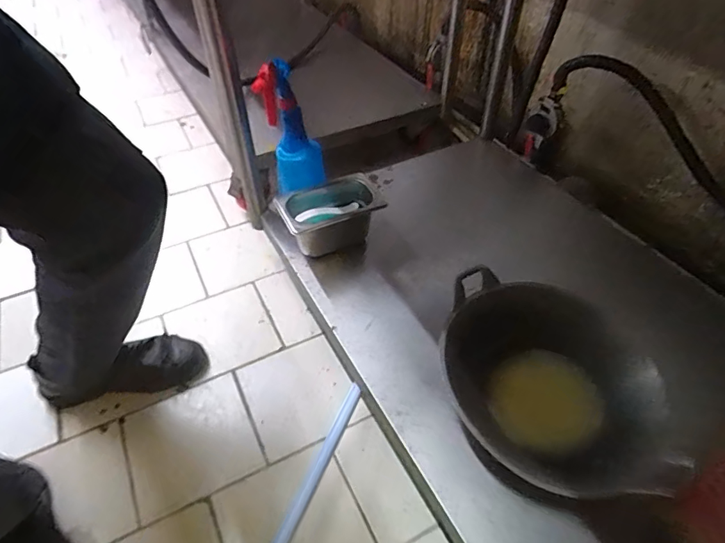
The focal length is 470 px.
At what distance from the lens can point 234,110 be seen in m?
0.825

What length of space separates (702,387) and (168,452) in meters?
1.058

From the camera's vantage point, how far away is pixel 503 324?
717 millimetres

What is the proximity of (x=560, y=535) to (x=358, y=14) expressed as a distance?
2.171m

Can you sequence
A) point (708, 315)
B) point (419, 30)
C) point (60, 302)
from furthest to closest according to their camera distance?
point (419, 30) → point (708, 315) → point (60, 302)

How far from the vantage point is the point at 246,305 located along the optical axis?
1024 mm

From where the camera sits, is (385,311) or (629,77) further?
(629,77)

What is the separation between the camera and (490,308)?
722mm

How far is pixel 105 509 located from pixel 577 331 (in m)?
0.774

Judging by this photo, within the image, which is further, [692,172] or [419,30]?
[419,30]

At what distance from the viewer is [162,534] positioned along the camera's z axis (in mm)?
712

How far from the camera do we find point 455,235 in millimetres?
1141

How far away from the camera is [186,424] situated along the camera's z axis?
32.87 inches

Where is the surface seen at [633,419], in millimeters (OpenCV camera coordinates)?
(369, 201, 639)

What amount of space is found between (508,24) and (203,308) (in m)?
1.142

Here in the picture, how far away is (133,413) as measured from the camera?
84.4cm

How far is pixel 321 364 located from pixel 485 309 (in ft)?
1.161

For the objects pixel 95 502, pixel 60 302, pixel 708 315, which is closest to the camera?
pixel 60 302

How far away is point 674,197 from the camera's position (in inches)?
43.43

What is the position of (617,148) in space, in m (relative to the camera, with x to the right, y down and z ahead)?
(0.625, -0.302, 1.149)

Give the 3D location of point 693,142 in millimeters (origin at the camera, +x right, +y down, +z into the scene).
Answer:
(732, -286, 1039)

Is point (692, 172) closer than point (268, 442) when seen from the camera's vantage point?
No

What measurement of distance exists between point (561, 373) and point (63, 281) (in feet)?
2.238
